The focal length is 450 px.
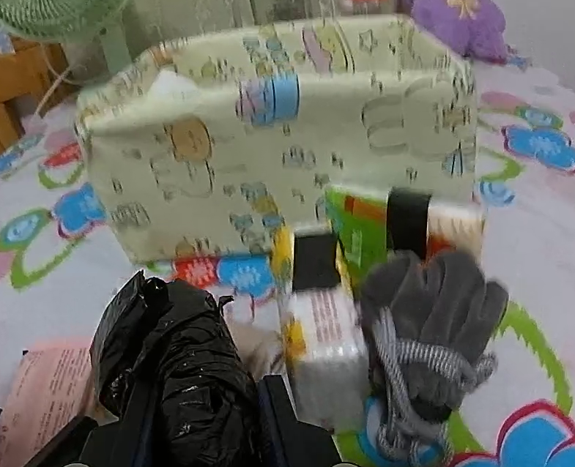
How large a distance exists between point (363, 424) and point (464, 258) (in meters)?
0.073

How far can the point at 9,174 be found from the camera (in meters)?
0.423

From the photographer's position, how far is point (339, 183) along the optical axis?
21.5 cm

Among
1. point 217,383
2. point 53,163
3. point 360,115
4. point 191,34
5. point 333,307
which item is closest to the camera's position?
point 217,383

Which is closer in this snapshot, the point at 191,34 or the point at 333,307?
the point at 333,307

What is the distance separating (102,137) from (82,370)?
0.108 m

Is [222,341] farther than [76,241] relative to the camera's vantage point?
No

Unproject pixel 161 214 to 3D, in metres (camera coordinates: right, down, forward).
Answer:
(-0.065, -0.010, 0.228)

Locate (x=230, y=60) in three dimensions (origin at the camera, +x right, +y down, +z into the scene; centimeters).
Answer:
(-3.9, -13.0, 31.9)

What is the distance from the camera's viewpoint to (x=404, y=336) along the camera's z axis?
5.91 inches

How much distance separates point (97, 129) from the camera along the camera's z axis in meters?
0.195

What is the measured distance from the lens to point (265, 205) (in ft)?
0.733

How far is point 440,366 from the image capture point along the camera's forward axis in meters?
0.142

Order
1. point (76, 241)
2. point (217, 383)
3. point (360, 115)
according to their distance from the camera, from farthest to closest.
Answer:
point (76, 241)
point (360, 115)
point (217, 383)

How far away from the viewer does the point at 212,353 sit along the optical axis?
0.105m

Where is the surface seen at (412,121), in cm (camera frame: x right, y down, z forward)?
(5.7, -5.0, 19.3)

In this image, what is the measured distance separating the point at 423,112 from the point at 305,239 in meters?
0.080

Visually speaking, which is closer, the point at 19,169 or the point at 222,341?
the point at 222,341

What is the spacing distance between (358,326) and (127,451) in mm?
83

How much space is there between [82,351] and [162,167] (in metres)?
0.095

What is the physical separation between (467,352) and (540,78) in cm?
46.1

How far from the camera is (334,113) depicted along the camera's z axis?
0.633 feet

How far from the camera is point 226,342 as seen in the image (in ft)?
0.359
